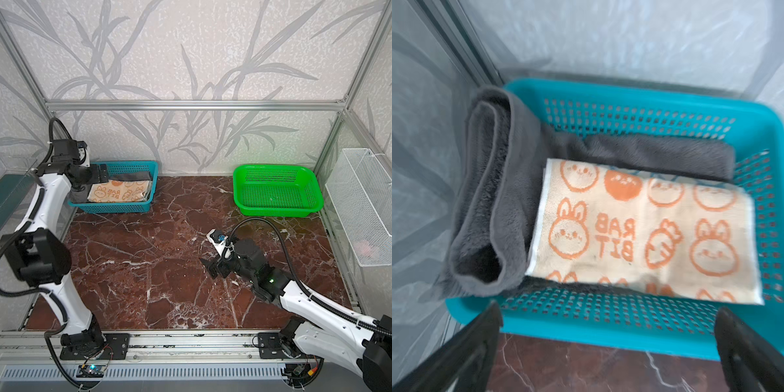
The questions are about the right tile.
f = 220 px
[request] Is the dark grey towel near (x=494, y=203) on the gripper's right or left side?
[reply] Left, that's it.
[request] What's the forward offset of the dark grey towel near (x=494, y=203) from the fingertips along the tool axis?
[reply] Approx. 11.4 cm.
